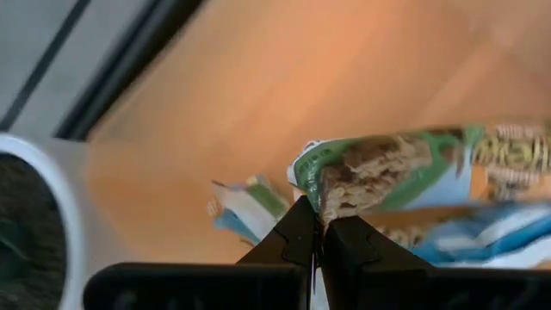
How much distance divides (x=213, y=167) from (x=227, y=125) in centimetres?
2.7

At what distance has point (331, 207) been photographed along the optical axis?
8.6 centimetres

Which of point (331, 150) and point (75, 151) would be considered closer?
point (331, 150)

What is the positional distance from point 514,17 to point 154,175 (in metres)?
0.220

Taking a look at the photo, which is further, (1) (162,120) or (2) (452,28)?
(1) (162,120)

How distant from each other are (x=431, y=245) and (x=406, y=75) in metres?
0.090

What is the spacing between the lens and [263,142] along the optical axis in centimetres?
16.6

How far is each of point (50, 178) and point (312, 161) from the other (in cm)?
9.8

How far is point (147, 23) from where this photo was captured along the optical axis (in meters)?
0.177

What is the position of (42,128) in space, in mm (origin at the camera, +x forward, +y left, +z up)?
(204, 174, 22)

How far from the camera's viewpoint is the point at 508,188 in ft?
0.339

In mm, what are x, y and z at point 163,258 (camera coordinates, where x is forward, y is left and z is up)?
(175, 72, -63)

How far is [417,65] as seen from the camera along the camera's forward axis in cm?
15.0

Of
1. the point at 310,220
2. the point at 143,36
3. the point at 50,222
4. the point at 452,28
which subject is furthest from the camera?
the point at 143,36

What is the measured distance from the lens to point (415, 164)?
98 mm

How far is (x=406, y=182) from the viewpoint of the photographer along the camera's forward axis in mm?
98

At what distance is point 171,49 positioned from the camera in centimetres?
18.4
